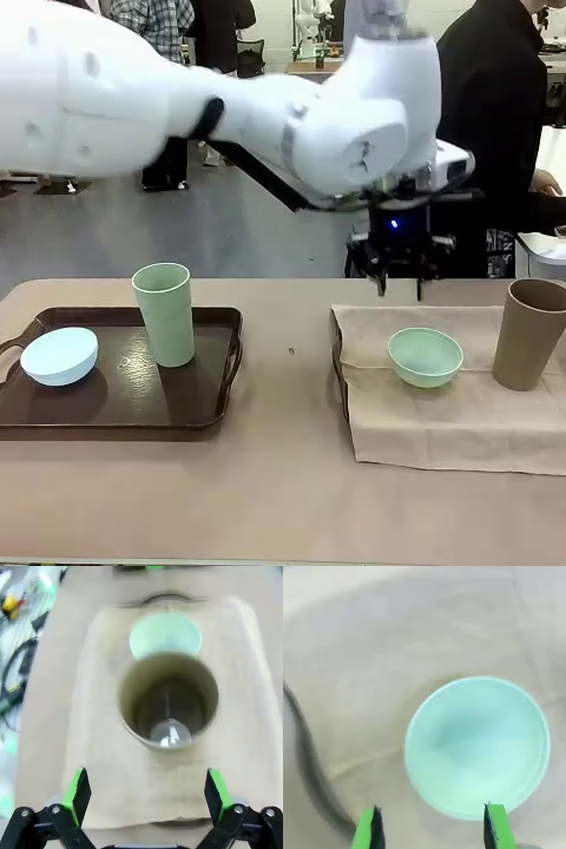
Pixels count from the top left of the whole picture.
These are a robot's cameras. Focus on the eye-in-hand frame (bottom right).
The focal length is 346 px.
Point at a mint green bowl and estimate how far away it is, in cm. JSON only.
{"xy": [476, 747], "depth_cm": 27.9}
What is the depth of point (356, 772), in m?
0.290
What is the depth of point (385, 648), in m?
0.276
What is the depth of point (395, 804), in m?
0.304
